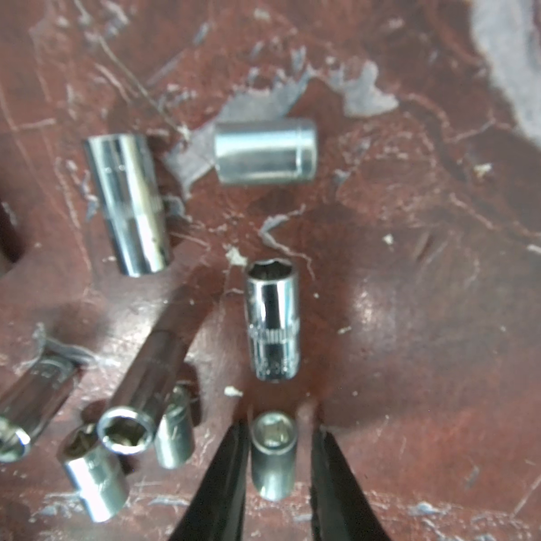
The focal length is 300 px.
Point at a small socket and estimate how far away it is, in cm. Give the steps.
Position in the image: (273, 460)
Endpoints: (251, 457), (296, 455)
Apparent span = √((296 − 251)² + (457 − 455)²) = 45 px
Physical span ≈ 1.3 cm
Distance = focal length × physical span / apparent span = 300 × 1.3 / 45 = 8.7 cm
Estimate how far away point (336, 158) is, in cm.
6.7
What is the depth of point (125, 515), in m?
0.113
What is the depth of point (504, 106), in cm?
6.3
